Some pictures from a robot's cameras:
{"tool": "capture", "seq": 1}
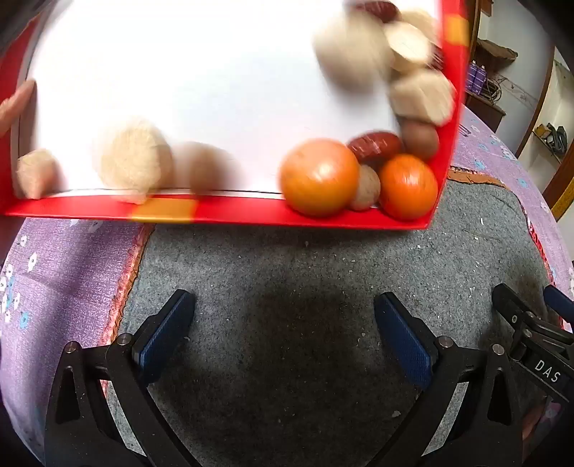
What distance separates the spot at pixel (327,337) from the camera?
10.0 centimeters.
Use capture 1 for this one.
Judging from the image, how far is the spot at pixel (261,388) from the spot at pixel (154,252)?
10.4 centimeters.
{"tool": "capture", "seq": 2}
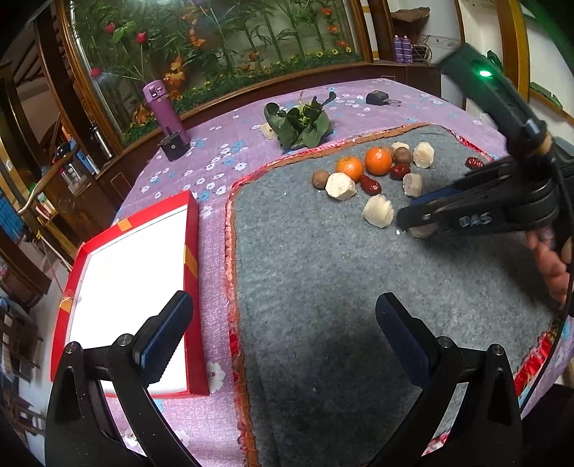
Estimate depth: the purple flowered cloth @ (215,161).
41.5 centimeters.
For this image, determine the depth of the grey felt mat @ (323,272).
18.2 centimeters.
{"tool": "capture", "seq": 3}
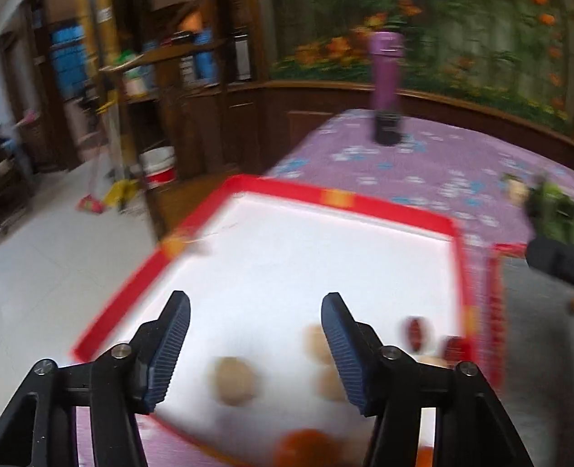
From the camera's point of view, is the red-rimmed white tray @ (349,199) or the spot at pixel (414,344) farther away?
The red-rimmed white tray @ (349,199).
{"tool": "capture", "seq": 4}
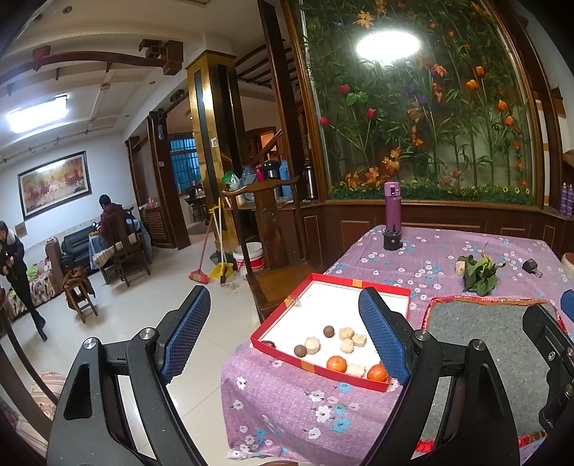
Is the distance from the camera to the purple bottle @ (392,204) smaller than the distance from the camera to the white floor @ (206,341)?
Yes.
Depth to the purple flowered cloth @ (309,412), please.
24.4 centimeters.
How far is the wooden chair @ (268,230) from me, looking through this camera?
129.5 centimeters.
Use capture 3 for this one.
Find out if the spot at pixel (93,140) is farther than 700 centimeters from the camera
No.
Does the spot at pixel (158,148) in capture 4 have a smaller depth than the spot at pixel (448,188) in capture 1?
No.
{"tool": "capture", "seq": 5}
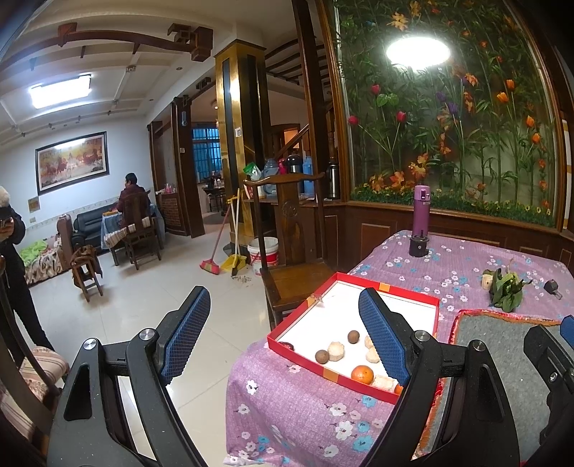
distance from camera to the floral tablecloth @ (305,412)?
22.7 centimeters.
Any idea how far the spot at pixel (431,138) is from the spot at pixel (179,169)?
363.0 centimeters.
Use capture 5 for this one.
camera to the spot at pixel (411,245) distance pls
65.7 centimeters.
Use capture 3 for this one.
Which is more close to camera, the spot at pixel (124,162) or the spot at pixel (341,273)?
The spot at pixel (341,273).
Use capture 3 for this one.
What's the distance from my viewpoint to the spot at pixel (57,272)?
130.9 centimeters.
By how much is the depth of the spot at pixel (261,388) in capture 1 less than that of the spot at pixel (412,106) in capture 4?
107.5 centimeters.
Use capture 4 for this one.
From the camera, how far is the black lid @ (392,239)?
69.8 centimeters.
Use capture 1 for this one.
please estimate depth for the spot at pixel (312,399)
8.2 centimeters.
